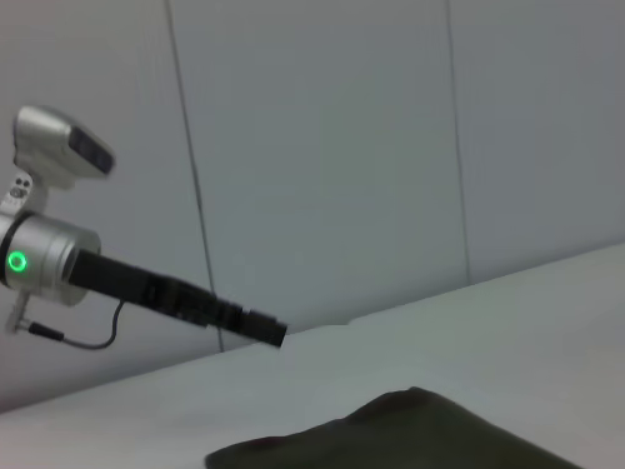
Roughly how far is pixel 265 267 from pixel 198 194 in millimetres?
127

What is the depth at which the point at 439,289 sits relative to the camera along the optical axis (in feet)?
3.51

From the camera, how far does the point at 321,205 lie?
97.3 cm

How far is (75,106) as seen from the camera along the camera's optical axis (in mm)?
825

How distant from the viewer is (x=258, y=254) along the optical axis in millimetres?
942

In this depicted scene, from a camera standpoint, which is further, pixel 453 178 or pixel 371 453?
pixel 453 178

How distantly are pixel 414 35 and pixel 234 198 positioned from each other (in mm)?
327

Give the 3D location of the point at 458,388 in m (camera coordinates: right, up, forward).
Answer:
(0.137, -0.145, 0.713)

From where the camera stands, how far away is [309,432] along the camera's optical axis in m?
0.65

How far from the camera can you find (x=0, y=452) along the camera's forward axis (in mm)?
705

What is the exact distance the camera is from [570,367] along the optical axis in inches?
28.86

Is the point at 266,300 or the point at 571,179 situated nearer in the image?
the point at 266,300

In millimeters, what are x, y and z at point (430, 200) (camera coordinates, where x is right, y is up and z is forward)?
(163, 47, 1049)

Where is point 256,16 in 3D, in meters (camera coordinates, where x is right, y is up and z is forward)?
(-0.066, 0.258, 0.905)

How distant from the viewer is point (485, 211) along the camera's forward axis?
3.592 feet

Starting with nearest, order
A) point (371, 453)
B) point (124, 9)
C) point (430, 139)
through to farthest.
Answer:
point (371, 453), point (124, 9), point (430, 139)

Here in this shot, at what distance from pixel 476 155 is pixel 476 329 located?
0.974 feet

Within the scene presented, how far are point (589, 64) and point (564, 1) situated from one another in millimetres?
103

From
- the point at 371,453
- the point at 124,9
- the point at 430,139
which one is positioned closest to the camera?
the point at 371,453

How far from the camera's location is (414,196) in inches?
40.78

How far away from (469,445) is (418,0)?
0.62m

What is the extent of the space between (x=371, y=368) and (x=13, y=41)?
50.3 centimetres

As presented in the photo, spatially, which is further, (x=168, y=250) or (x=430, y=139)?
(x=430, y=139)
